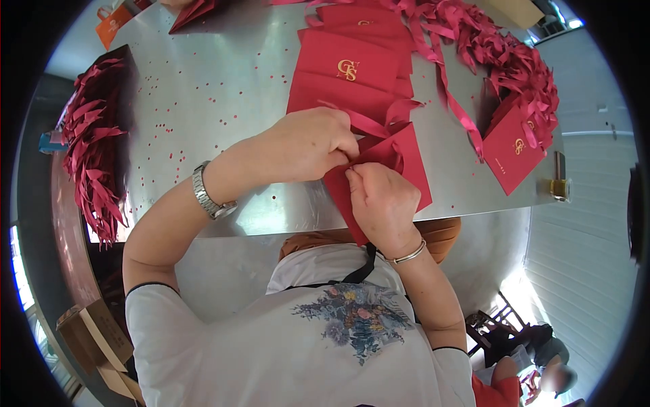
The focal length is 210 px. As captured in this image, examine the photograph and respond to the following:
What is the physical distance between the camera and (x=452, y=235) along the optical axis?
51.8 centimetres

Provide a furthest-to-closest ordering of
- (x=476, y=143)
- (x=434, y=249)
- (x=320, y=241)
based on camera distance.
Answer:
(x=434, y=249)
(x=320, y=241)
(x=476, y=143)

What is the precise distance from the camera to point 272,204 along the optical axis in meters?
0.291

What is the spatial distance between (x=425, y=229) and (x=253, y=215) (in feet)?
1.335

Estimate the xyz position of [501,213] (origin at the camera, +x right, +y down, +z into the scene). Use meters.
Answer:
(1.170, -0.003, 1.035)

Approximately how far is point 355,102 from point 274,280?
1.172 feet

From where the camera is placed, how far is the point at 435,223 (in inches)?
19.44

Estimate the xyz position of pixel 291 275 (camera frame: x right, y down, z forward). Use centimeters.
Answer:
(-7.0, 11.7, 38.4)

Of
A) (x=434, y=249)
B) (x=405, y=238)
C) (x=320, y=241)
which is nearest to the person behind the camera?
(x=405, y=238)

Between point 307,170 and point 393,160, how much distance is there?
13.6 cm

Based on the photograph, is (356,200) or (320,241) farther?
(320,241)

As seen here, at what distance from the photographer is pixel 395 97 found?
248mm

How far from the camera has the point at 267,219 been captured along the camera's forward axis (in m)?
0.295

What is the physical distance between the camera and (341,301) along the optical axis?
277 mm

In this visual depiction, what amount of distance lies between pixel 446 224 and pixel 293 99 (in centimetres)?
49.4

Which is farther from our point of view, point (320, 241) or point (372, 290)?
point (320, 241)

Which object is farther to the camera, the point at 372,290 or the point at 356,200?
the point at 372,290

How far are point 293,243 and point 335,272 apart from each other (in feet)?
0.451

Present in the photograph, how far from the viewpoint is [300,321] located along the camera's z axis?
0.211 metres

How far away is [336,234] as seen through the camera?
0.447 metres

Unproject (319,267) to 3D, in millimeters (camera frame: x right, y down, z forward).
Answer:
(-16, 97, 368)

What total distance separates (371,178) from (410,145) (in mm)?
87

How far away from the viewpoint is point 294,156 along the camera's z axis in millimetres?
174
